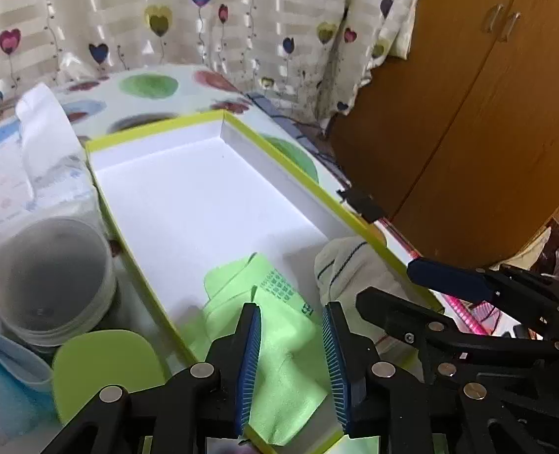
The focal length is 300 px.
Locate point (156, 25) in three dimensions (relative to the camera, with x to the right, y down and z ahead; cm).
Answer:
(-25.8, -41.8, 49.4)

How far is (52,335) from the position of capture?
0.313ft

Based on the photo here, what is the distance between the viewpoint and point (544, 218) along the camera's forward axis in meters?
0.605

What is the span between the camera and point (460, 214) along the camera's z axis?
0.813 meters

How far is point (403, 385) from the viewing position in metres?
0.068

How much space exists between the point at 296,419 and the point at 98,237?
139 mm

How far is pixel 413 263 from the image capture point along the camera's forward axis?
0.608ft

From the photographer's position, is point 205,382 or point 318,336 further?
point 318,336

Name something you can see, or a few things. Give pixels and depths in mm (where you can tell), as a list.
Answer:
- green cloth [276,372]: 159 mm
- tissue pack [28,174]
- white box [201,188]: 259 mm
- lidded plastic jar [54,278]: 112 mm

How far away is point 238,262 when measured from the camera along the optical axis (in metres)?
0.213

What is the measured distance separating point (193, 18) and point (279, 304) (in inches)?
23.30

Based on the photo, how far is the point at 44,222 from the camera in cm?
12.7

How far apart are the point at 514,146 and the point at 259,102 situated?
2.285 ft

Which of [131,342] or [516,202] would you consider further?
[516,202]

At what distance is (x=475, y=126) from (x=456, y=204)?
24.9 centimetres

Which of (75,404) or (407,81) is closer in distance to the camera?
(75,404)

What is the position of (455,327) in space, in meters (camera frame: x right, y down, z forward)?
(0.078, 0.044, 0.114)

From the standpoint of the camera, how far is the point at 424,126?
813 millimetres
